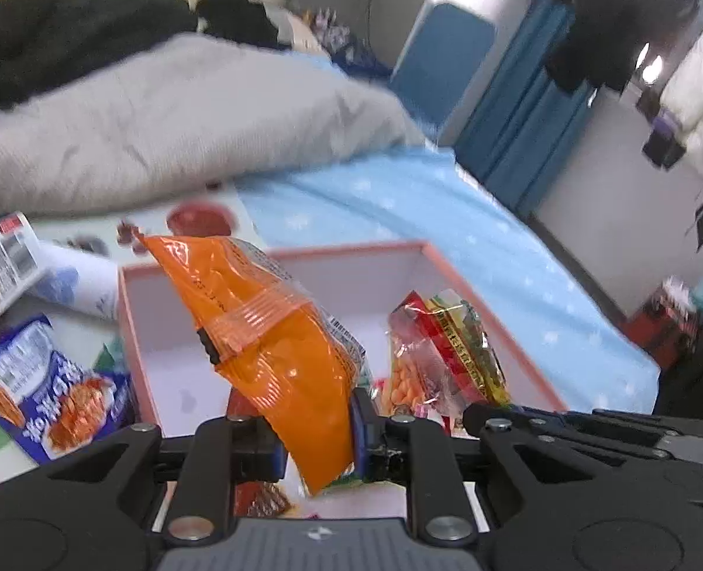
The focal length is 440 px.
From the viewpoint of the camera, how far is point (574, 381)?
0.608m

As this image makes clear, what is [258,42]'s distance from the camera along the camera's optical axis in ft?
3.948

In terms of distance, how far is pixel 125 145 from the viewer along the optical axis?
0.511 m

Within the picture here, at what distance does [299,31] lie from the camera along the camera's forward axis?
1425 millimetres

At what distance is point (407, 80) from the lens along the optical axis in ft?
5.925

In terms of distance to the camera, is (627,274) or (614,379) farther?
(627,274)

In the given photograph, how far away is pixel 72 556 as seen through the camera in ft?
0.142

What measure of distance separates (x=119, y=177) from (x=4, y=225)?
0.169 meters

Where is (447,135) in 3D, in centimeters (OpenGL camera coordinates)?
(57.4, 88.0, -244.0)

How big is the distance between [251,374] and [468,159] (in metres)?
2.628

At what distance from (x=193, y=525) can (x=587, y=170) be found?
8.154 ft

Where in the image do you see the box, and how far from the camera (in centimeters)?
(377, 282), 50.4 centimeters

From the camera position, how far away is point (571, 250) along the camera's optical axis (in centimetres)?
225.0

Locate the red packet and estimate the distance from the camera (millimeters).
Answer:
(445, 356), 229 millimeters

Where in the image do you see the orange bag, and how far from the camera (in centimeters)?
[276,350], 12.9 centimeters

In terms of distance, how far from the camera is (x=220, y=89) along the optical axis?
0.654 meters

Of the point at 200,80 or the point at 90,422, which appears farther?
the point at 200,80

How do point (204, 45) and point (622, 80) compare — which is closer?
point (204, 45)

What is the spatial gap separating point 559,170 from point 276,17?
1.652 meters

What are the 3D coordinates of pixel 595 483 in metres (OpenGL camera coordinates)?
(0.046, -0.036, -0.065)
